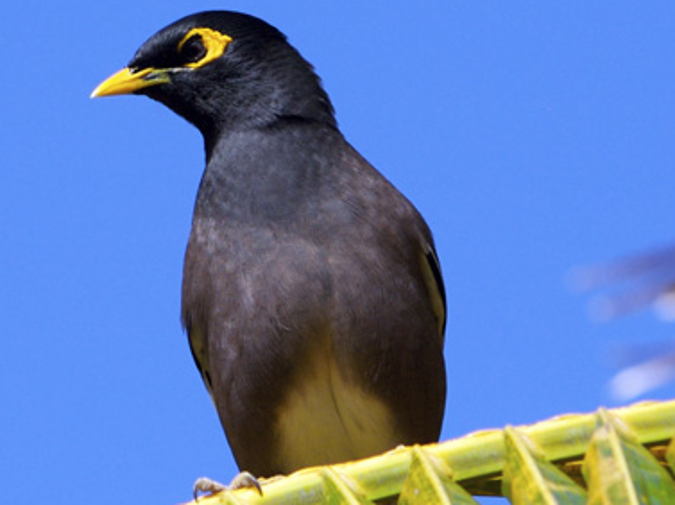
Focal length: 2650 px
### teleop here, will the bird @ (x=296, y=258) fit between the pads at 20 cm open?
yes

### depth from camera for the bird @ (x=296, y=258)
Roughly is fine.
The depth is 75 cm.

